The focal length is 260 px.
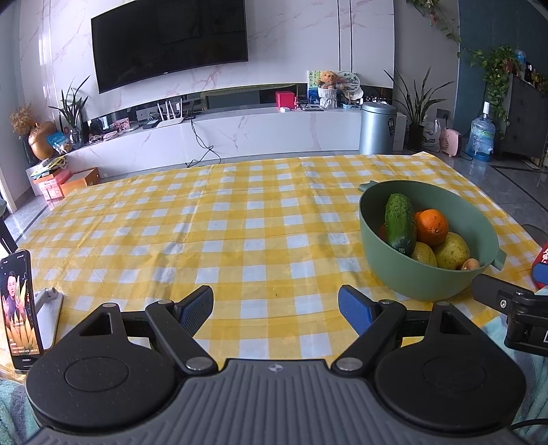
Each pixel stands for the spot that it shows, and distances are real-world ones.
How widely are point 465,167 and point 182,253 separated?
2.228m

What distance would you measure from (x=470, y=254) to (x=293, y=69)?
6.087 ft

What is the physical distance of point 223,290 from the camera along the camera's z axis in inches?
12.06

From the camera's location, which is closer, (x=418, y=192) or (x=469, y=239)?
(x=469, y=239)

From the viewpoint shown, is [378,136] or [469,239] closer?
[469,239]

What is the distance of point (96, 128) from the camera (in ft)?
5.698

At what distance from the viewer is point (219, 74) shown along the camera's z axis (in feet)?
5.345

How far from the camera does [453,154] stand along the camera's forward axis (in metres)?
1.781

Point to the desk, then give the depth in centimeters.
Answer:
(240, 219), 42.9 centimeters

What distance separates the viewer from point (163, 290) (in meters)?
0.304

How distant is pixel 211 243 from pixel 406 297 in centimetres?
28.3

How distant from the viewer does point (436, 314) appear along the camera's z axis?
0.080 meters

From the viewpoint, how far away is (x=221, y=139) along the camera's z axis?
1.698 m

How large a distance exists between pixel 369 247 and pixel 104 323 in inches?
10.43

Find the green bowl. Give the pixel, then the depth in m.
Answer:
[425,281], 0.224 m

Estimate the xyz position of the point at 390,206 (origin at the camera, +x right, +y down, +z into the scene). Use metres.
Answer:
(0.142, -0.028, 0.294)

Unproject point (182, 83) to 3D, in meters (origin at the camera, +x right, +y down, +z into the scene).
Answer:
(-0.706, -1.109, 1.627)

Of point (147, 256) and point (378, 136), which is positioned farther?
point (378, 136)

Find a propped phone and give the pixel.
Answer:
(19,308)

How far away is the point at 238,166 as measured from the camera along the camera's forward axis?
0.609m
